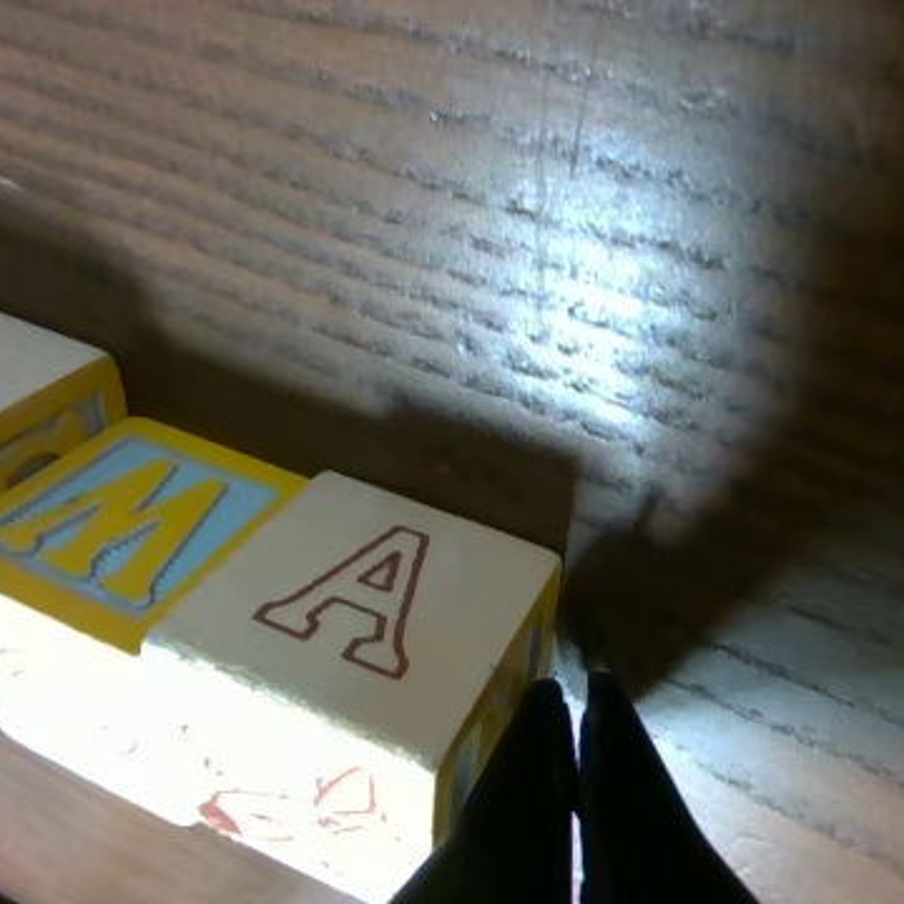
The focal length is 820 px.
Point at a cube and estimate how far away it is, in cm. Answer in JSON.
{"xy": [64, 568], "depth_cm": 8.2}
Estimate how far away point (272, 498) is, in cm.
9.2
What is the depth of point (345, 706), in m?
0.069
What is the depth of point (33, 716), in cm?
9.0
